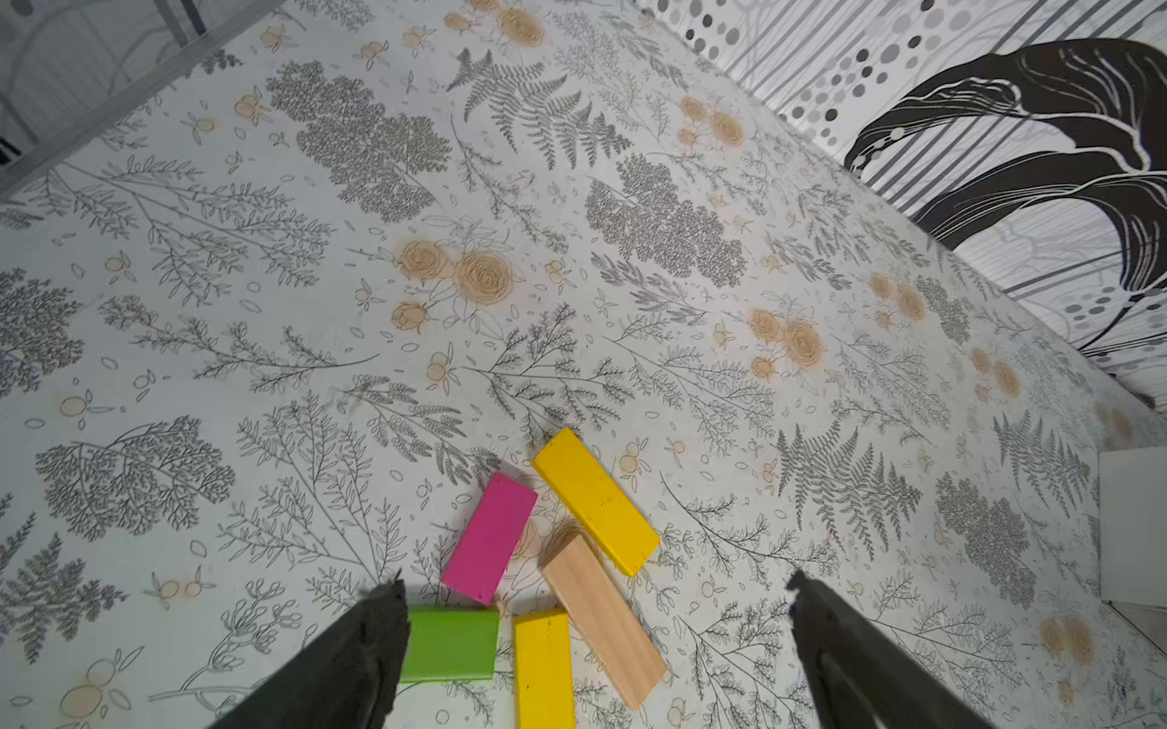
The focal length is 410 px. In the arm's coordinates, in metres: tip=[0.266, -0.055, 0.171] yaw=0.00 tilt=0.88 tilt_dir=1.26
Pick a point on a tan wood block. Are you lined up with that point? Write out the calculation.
Tan wood block: at (602, 622)
Going straight down, the gripper lands at: (496, 557)
Gap right in the image ≈ 0.063 m
Gap up in the image ≈ -0.034 m
Image right, in the arm's axes = (cos(yaw), sin(yaw)) = (cos(0.00), sin(0.00)) = (1.000, 0.000)
Image up, in the arm's axes = (-sin(yaw), cos(yaw)) = (0.000, 1.000)
Move = gap right * image right + gap up * image up = 0.063 * (1.000, 0.000) + (-0.034) * (0.000, 1.000) = (0.063, -0.034) m
New position = tip + move = (0.266, -0.055) + (0.063, -0.034) = (0.329, -0.089) m
Length of the move = sqrt(0.063^2 + (-0.034)^2) = 0.072 m
Lined up (within 0.02 m)? 0.072 >= 0.02, so no
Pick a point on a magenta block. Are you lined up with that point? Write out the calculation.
Magenta block: at (490, 537)
Going straight down, the gripper lands at: (496, 557)
Gap right in the image ≈ -0.005 m
Gap up in the image ≈ 0.010 m
Image right, in the arm's axes = (cos(yaw), sin(yaw)) = (cos(0.00), sin(0.00)) = (1.000, 0.000)
Image up, in the arm's axes = (-sin(yaw), cos(yaw)) = (0.000, 1.000)
Move = gap right * image right + gap up * image up = -0.005 * (1.000, 0.000) + 0.010 * (0.000, 1.000) = (-0.005, 0.010) m
New position = tip + move = (0.266, -0.055) + (-0.005, 0.010) = (0.261, -0.045) m
Length of the move = sqrt((-0.005)^2 + 0.010^2) = 0.011 m
Lined up (within 0.02 m)? 0.011 < 0.02, so yes
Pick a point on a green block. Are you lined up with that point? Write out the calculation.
Green block: at (450, 644)
Going straight down, the gripper lands at: (496, 557)
Gap right in the image ≈ -0.021 m
Gap up in the image ≈ -0.038 m
Image right, in the arm's axes = (cos(yaw), sin(yaw)) = (cos(0.00), sin(0.00)) = (1.000, 0.000)
Image up, in the arm's axes = (-sin(yaw), cos(yaw)) = (0.000, 1.000)
Move = gap right * image right + gap up * image up = -0.021 * (1.000, 0.000) + (-0.038) * (0.000, 1.000) = (-0.021, -0.038) m
New position = tip + move = (0.266, -0.055) + (-0.021, -0.038) = (0.245, -0.093) m
Length of the move = sqrt((-0.021)^2 + (-0.038)^2) = 0.043 m
Lined up (within 0.02 m)? 0.043 >= 0.02, so no
